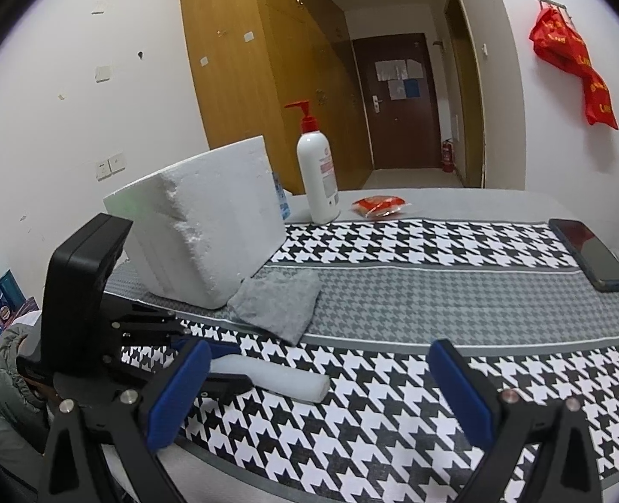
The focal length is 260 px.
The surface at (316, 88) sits 6 feet from the camera.
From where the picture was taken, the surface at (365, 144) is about 11 feet away.
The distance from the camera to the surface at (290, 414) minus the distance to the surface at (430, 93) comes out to -9 feet.
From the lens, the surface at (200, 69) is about 4 feet away.
